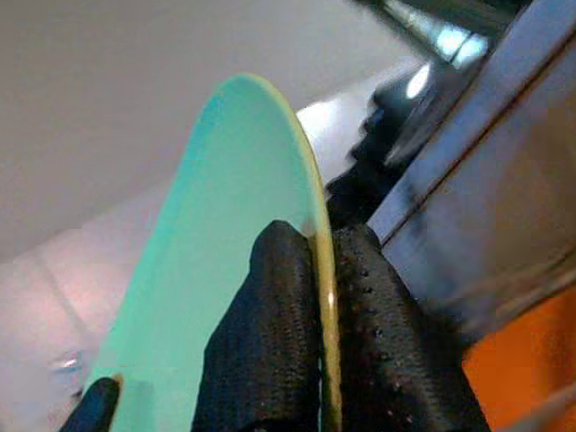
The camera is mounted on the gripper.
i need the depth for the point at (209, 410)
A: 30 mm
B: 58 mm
B
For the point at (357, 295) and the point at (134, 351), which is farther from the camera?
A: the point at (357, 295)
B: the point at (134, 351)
B
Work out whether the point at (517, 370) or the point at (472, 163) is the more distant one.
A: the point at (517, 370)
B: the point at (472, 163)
B
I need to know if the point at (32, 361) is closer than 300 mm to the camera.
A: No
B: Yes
A
